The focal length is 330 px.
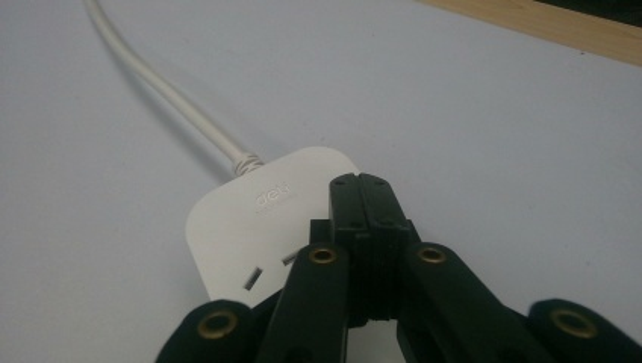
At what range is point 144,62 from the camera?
21.1cm

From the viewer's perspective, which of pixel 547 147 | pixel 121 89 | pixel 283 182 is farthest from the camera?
pixel 121 89

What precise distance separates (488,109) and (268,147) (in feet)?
0.42

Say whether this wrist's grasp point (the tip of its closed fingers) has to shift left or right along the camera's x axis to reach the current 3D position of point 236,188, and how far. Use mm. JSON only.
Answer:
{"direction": "left", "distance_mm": 40}

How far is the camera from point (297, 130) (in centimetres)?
18.2

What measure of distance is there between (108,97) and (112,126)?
0.03 meters

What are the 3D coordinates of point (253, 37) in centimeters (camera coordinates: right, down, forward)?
(-4.8, -10.3, 23.4)

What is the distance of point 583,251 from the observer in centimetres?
14.1

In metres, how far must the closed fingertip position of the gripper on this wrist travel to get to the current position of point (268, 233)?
0.03

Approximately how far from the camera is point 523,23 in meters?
0.26

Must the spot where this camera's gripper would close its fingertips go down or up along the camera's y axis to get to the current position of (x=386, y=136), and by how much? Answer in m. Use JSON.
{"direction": "up", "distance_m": 0.031}

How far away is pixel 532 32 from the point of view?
0.811ft

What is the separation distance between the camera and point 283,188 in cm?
12.3

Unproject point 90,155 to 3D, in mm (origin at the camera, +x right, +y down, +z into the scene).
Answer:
(-122, -14, 173)

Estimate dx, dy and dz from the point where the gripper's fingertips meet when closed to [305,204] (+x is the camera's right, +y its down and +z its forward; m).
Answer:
(-0.014, 0.002, 0.007)

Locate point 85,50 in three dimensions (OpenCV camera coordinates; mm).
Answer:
(-162, -90, 226)

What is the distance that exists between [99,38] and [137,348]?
8.65 inches

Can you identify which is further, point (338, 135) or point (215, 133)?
point (338, 135)

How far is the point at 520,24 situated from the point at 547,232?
0.613 ft

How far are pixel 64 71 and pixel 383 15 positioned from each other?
0.736 ft

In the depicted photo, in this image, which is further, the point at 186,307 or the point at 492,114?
the point at 492,114

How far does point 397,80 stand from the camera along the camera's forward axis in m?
0.21

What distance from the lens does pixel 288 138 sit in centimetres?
17.9

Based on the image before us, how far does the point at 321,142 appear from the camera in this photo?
6.97 inches

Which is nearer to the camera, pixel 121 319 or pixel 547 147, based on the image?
pixel 121 319

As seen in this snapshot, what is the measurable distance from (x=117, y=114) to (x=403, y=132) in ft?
0.54

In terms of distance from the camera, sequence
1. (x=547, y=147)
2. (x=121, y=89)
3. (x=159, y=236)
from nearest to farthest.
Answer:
(x=159, y=236)
(x=547, y=147)
(x=121, y=89)
